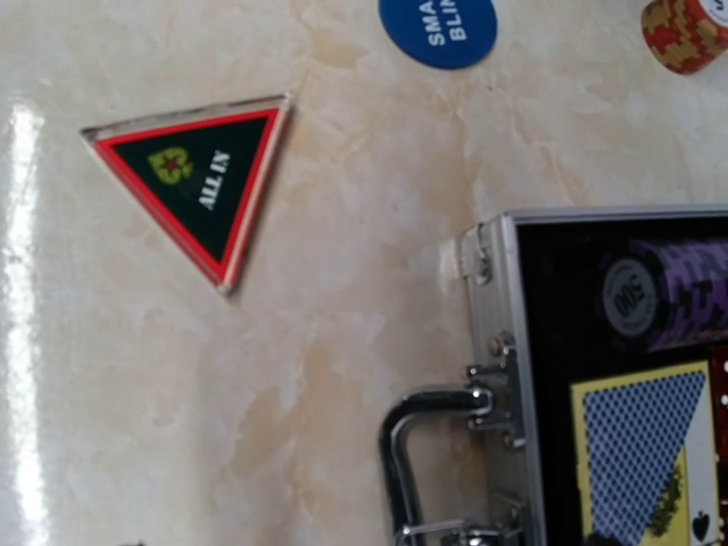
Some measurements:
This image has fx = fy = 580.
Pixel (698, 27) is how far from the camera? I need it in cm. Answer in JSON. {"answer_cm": 21}
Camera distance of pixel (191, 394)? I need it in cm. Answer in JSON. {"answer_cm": 17}
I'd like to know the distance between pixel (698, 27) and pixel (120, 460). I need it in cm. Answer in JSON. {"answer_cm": 27}
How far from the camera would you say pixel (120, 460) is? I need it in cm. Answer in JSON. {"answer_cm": 16}
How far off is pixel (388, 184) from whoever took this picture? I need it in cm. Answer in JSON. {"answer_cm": 20}
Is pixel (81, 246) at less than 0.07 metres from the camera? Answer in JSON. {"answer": false}
